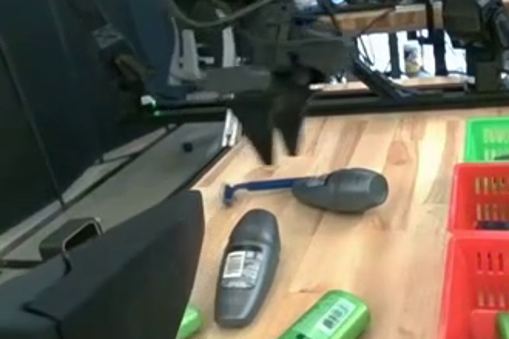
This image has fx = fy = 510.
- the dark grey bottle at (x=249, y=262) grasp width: 43 millimetres
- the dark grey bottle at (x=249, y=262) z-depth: 399 millimetres
